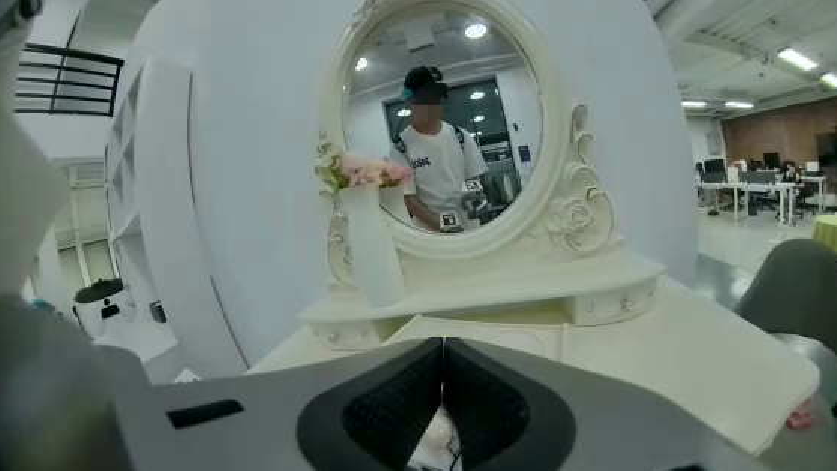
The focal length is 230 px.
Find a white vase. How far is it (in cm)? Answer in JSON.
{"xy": [377, 269], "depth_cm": 41.7}
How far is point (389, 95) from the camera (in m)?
0.480
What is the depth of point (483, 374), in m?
0.074
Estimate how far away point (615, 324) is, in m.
0.331
